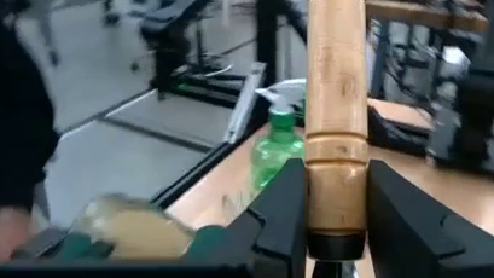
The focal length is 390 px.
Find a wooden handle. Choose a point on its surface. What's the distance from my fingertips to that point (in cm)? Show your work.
Where the fingertips would meet: at (339, 178), depth ~ 10.9 cm
Wooden handle: at (336, 91), depth ~ 10.7 cm
Forward = object depth - fingertip depth = 10.7 - 10.9 = -0.2 cm
Right of the fingertips ~ -0.1 cm
Down from the fingertips ~ -2.4 cm
Total distance = sqrt(forward**2 + right**2 + down**2) = sqrt((-0.2)**2 + (-0.1)**2 + (-2.4)**2) = 2.4 cm
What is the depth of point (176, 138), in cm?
227.2
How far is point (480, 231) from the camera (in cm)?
6.7
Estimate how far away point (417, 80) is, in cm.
303.5
